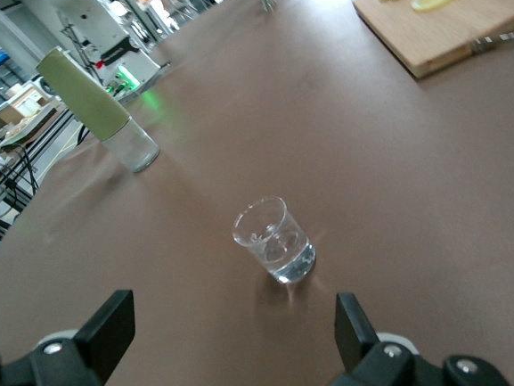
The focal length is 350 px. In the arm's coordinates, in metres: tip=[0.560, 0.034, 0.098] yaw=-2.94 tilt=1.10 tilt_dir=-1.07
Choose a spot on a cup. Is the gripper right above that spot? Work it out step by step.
Cup: pixel (289, 242)
Where the gripper would land: (328, 377)
Gap right in the image: about -0.001 m
Gap up in the image: about 0.086 m
Image right, in the arm's axes = (cos(yaw), sin(yaw)) = (cos(-2.94), sin(-2.94)) = (-0.980, -0.200)
Image up, in the arm's axes = (-sin(yaw), cos(yaw)) = (0.200, -0.980)
Move = gap right * image right + gap up * image up = -0.001 * (-0.980, -0.200) + 0.086 * (0.200, -0.980) = (0.018, -0.084) m
Goal = tip + move = (0.560, 0.034) + (0.018, -0.084) = (0.578, -0.050) m
Distance to move = sqrt(0.018^2 + (-0.084)^2) = 0.086 m
Lined up (within 0.02 m)? 0.086 >= 0.02, so no
